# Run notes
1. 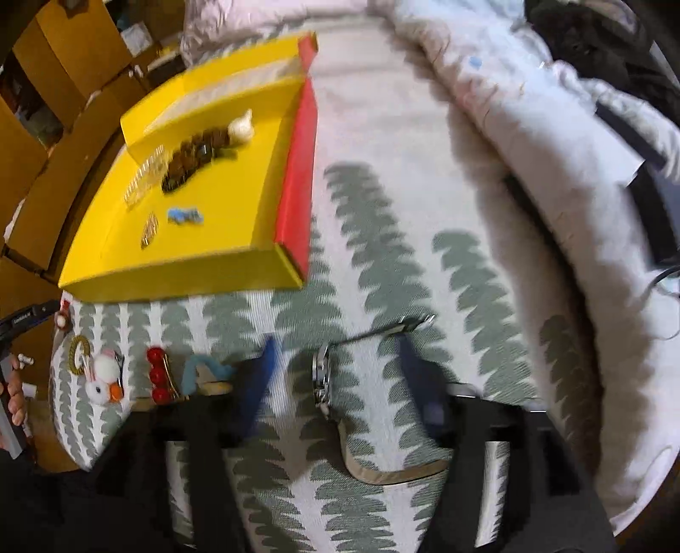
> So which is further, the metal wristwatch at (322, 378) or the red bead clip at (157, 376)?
the red bead clip
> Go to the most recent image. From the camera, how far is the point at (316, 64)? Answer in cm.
33.3cm
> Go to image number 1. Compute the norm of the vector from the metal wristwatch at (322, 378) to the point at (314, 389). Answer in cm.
0.8cm
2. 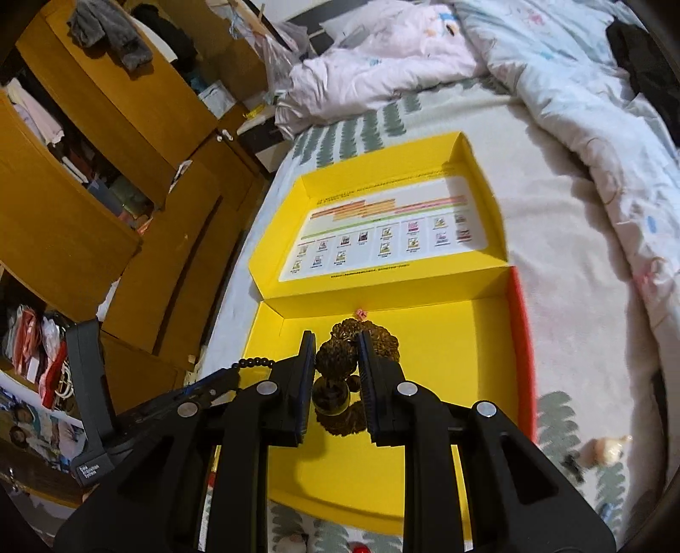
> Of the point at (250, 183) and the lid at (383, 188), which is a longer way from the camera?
the point at (250, 183)
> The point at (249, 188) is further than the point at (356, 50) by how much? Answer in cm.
87.8cm
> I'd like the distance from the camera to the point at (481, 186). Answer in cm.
29.1cm
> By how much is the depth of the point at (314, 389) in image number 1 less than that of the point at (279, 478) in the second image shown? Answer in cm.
10.1cm
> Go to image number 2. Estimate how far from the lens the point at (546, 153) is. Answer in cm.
30.8cm
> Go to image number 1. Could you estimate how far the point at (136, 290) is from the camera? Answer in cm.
19.2cm
